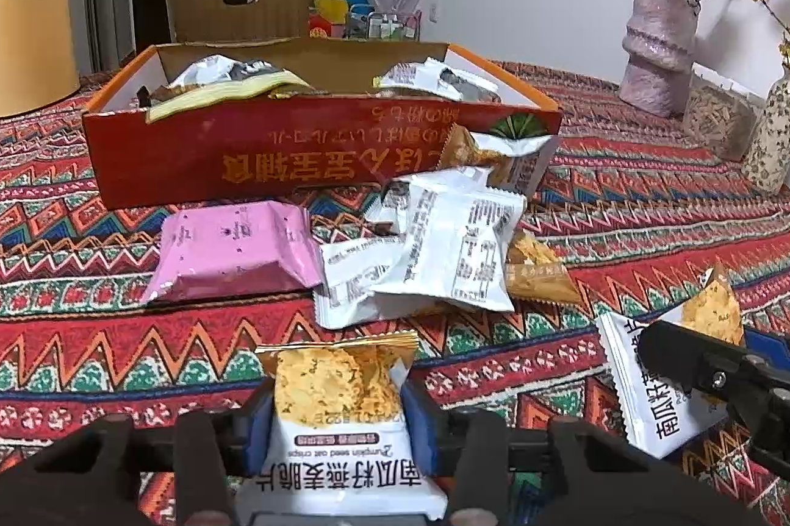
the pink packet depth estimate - 21.5 centimetres
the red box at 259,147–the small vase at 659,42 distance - 71.4 centimetres
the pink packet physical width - 8.0 centimetres
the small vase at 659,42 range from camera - 54.8 centimetres
